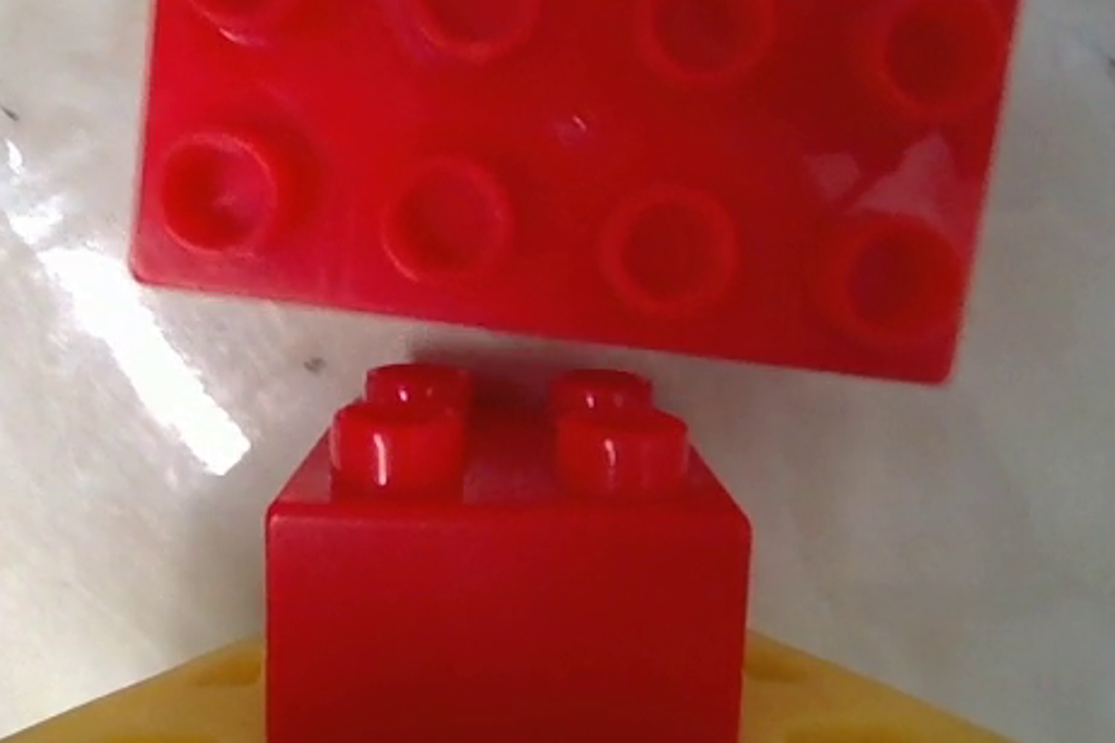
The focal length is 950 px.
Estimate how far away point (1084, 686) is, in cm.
9.5
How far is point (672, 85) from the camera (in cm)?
6.8
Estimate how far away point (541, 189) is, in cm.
6.9
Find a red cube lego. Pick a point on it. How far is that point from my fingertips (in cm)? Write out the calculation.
Where the fingertips would meet: at (499, 680), depth: about 9.3 cm
Red cube lego: at (510, 582), depth: about 5.8 cm
Ahead = object depth - fingertip depth = 5.8 - 9.3 = -3.5 cm
Right of the fingertips: about 0.0 cm
Down from the fingertips: about -1.9 cm
Distance = sqrt(ahead^2 + right^2 + down^2) = sqrt((-3.5)^2 + 0.0^2 + (-1.9)^2) = 4.0 cm
